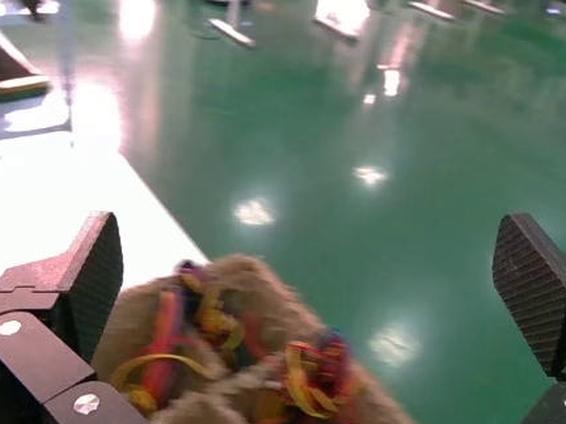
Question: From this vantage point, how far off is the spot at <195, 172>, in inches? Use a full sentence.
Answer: The distance between the lens and the spot at <195, 172> is 92.1in.

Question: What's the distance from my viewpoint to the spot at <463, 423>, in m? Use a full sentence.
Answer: The spot at <463, 423> lies at roughly 1.558m from the camera.

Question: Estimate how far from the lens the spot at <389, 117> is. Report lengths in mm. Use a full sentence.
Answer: The camera is separated from the spot at <389, 117> by 3058mm.

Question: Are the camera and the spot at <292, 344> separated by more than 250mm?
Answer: Yes.

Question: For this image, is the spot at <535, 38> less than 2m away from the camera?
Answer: No.

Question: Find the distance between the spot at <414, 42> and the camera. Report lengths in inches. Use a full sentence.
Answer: From the viewpoint of this photo, the spot at <414, 42> is 163.6in away.

